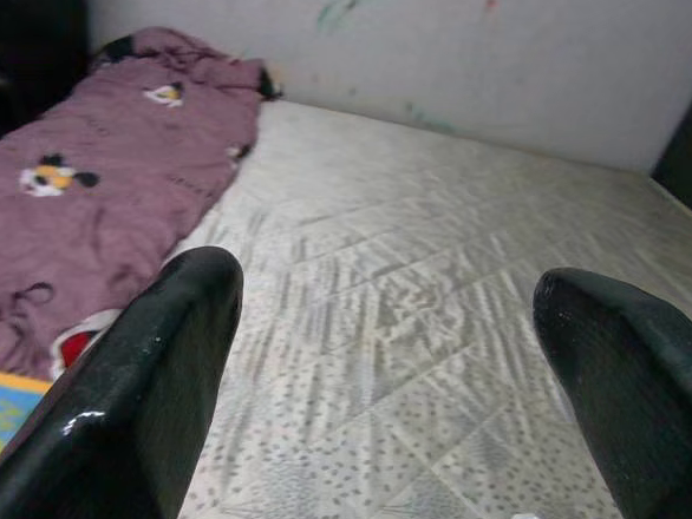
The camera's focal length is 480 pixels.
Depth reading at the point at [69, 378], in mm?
62
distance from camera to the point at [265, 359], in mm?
618
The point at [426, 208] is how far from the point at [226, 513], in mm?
754
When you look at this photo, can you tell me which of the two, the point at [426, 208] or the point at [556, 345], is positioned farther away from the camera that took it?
point at [426, 208]
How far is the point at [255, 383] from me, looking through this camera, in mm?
582
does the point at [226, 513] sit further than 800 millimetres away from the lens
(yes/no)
No.
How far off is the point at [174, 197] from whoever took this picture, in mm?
857
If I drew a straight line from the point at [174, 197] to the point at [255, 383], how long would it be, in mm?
426
